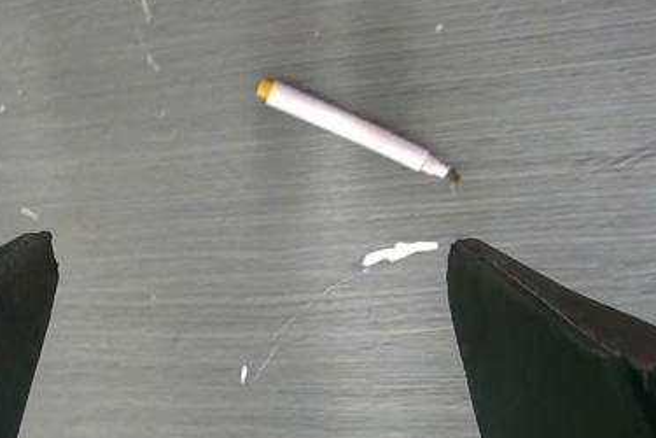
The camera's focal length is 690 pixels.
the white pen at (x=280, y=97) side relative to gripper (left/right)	Right
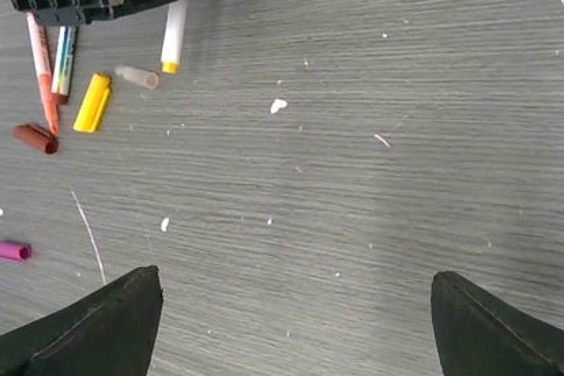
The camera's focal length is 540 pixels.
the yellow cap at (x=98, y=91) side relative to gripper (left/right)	Left
